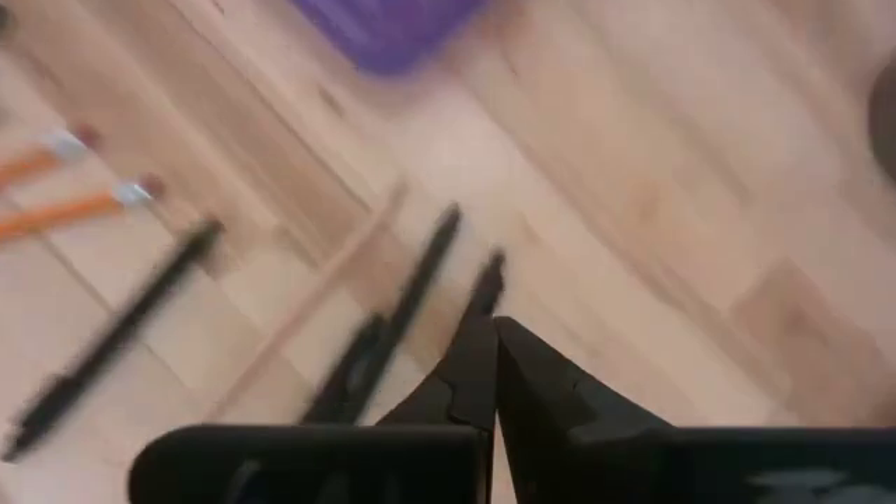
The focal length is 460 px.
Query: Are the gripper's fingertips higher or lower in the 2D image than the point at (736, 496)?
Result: higher
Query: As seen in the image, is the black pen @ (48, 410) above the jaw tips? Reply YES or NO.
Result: NO
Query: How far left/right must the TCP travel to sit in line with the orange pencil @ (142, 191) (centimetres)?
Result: left by 16.2cm
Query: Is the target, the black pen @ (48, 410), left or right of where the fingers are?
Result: left
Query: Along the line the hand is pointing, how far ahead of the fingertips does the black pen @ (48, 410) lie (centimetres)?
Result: 7.5cm
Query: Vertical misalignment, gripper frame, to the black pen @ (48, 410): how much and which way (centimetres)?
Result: down by 8.7cm
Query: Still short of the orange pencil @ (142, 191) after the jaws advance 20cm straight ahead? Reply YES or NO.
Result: NO
